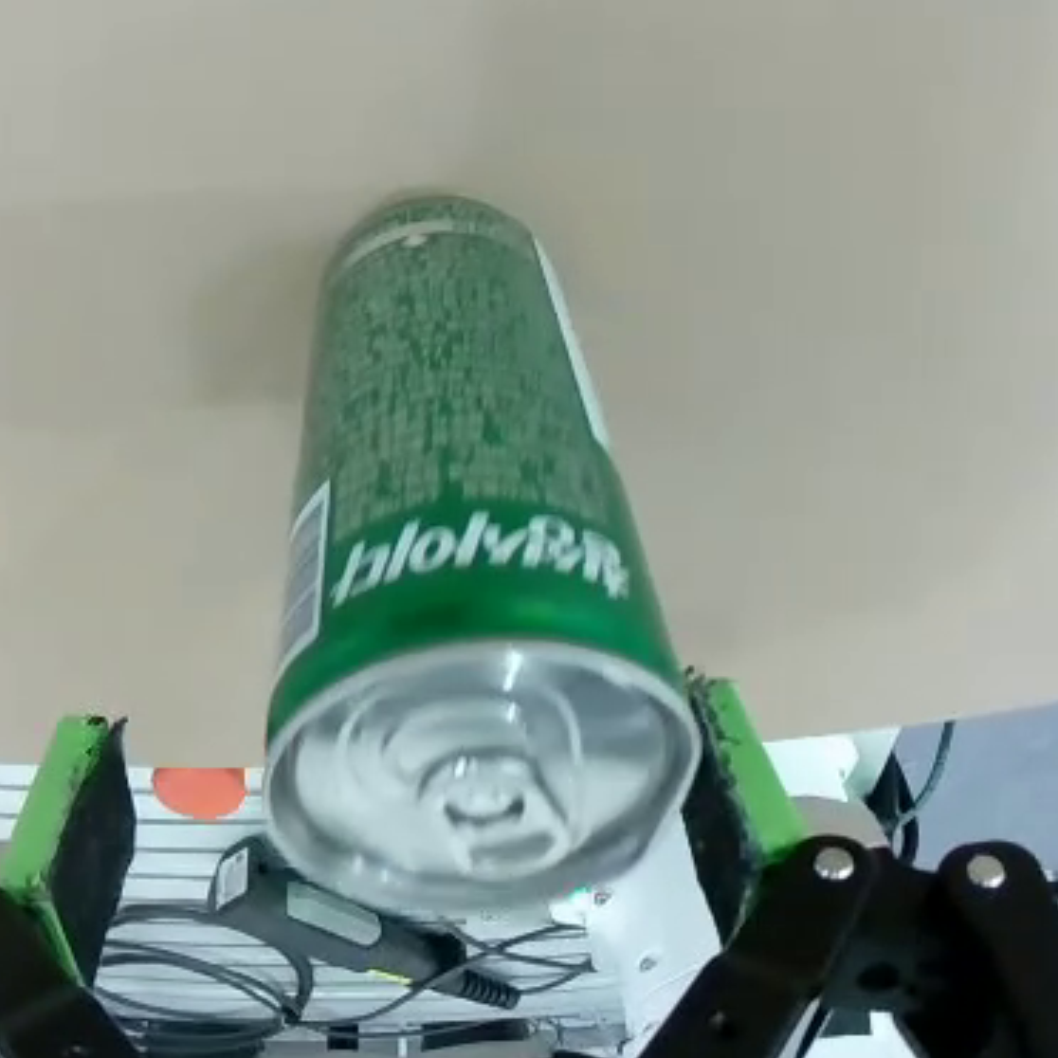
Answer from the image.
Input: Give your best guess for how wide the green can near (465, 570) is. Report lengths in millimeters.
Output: Somewhere near 47mm.
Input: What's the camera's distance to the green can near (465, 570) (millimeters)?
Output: It's roughly 111mm from the lens.
